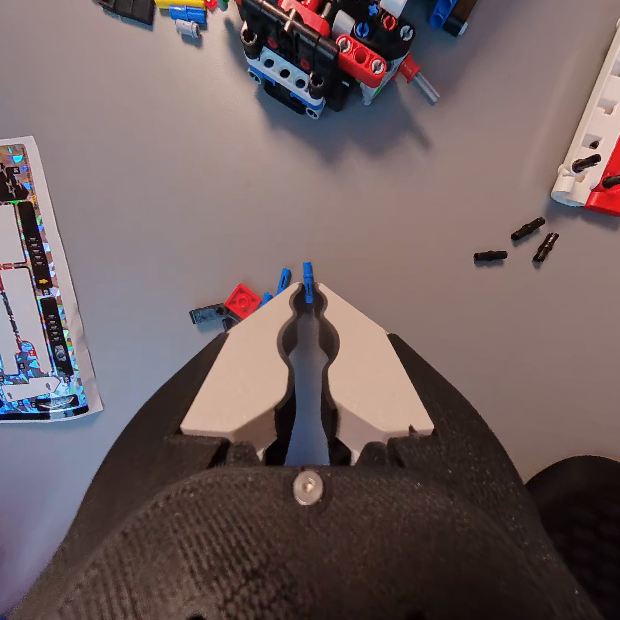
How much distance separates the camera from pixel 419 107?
0.136m

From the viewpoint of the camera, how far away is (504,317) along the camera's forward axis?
0.158m

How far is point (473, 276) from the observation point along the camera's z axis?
0.504 ft

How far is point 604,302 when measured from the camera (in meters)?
0.155

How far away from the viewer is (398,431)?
64mm

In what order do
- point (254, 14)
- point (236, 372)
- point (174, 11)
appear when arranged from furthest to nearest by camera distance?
point (174, 11), point (254, 14), point (236, 372)

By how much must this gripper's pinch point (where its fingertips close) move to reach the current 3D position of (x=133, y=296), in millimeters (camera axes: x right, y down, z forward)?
(-107, 7, 4)

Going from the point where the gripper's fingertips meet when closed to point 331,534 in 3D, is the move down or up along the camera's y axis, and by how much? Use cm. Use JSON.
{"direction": "down", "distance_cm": 5.3}

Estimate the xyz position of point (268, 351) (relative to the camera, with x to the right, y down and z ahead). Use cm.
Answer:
(-1.4, 1.4, 8.8)

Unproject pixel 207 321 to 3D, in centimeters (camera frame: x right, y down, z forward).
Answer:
(-6.3, 0.7, 15.9)

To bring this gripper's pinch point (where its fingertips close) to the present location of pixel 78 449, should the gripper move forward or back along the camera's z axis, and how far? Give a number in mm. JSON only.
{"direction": "forward", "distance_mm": 24}

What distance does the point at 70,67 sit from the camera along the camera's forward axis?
13.3 centimetres

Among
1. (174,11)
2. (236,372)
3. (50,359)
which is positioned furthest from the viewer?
(50,359)

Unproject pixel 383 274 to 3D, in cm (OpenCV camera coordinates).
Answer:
(4.4, -2.1, 15.4)

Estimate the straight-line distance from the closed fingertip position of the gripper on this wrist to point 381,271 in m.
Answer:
0.043

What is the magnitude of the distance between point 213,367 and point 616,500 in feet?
0.834

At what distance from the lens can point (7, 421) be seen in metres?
0.168

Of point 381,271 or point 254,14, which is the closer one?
point 254,14

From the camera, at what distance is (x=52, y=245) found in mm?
150

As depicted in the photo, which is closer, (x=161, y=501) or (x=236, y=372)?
(x=161, y=501)

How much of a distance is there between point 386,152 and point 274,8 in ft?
0.246

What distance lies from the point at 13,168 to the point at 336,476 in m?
0.219

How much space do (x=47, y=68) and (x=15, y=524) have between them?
0.971 feet

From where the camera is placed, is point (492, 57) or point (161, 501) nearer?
point (161, 501)

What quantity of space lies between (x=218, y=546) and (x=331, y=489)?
0.069ft

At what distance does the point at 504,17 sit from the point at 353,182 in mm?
104

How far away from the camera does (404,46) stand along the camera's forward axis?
0.109 m
